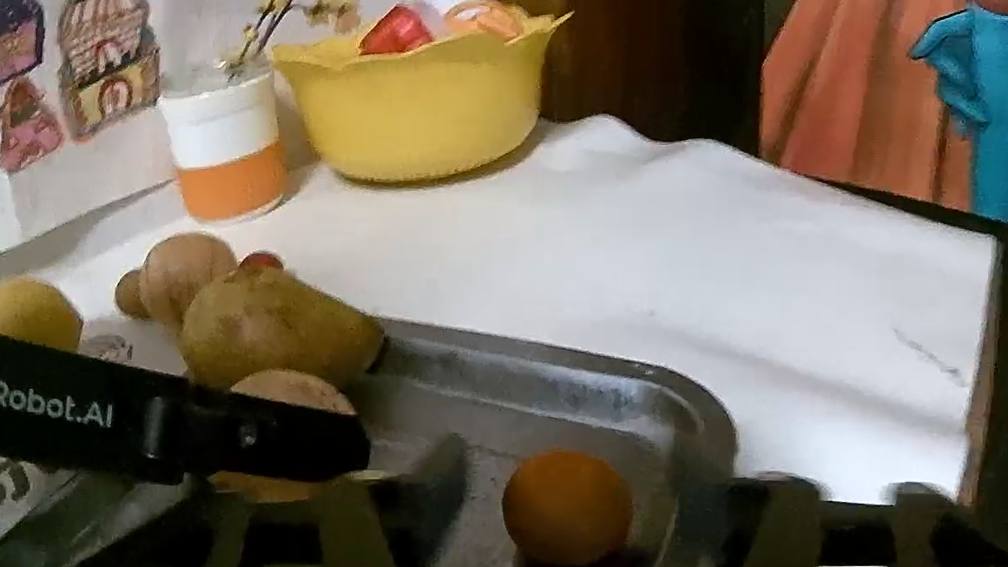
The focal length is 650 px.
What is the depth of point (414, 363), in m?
0.241
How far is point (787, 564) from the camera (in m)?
0.068
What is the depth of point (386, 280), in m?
0.318
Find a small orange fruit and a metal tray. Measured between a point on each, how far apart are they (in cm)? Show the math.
Small orange fruit: at (569, 507), depth ≈ 13.3 cm
Metal tray: at (564, 381), depth ≈ 22.1 cm
Difference across the image ≈ 1.6 cm
Depth difference = 22.1 - 13.3 = 8.8 cm
Total distance = √(difference across the image² + depth difference²) = √(1.6² + 8.8²) = 8.9 cm
